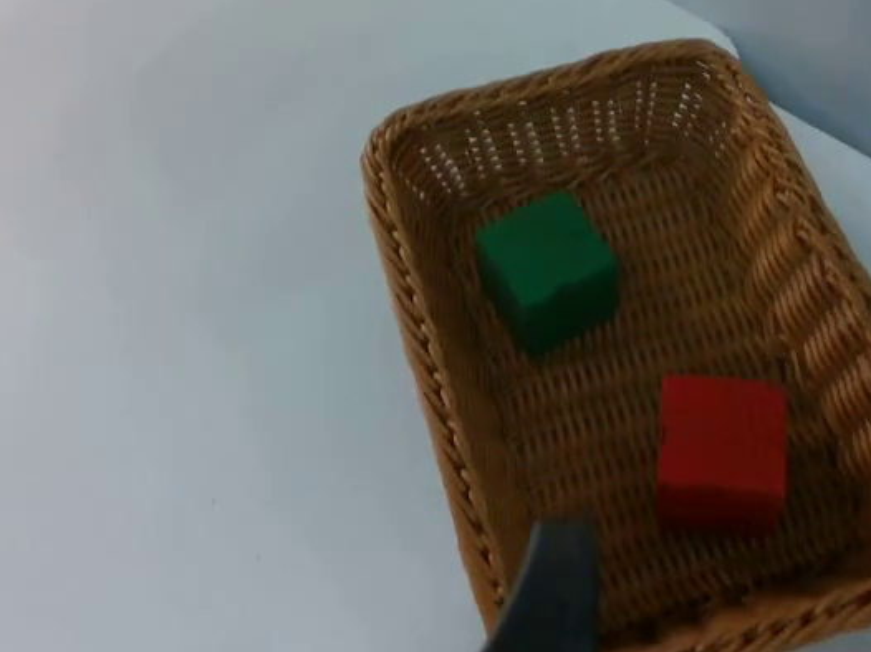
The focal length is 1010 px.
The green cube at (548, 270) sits 44.3 cm from the camera.
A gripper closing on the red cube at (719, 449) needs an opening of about 4.9 cm.
